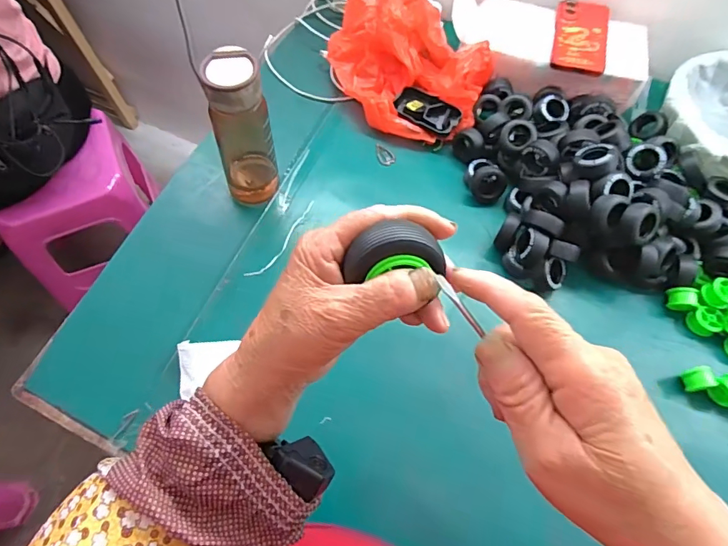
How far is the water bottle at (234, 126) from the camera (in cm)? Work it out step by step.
Edges: (222, 47), (262, 204)
Actual size ≈ 21.5 cm
Size in the image = √((262 - 222)² + (204 - 47)²) = 162 px
Focal length ≈ 450 px
Depth = focal length · actual size / size in the image = 450 · 21.5 / 162 = 59.7 cm
